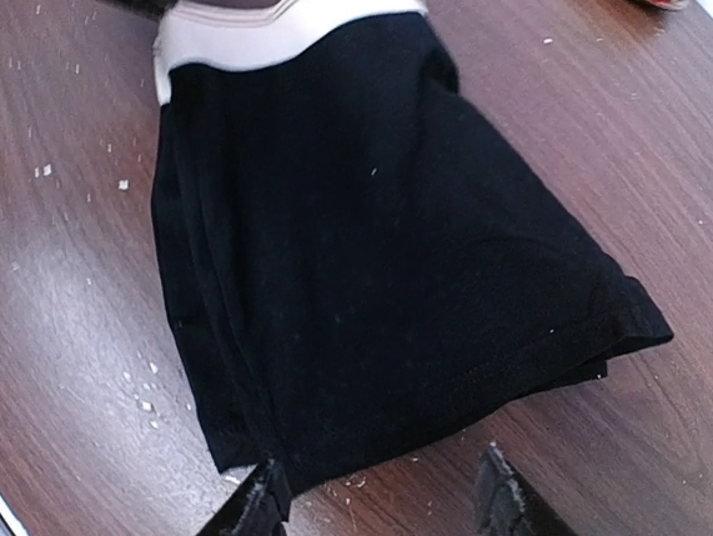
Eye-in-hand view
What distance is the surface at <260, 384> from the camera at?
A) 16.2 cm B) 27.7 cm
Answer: A
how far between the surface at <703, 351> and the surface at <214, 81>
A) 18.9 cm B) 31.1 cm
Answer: B
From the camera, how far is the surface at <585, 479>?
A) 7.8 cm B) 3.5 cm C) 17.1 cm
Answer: C
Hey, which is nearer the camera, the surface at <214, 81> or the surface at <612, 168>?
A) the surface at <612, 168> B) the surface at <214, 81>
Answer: B
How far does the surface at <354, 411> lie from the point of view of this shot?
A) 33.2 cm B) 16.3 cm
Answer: B
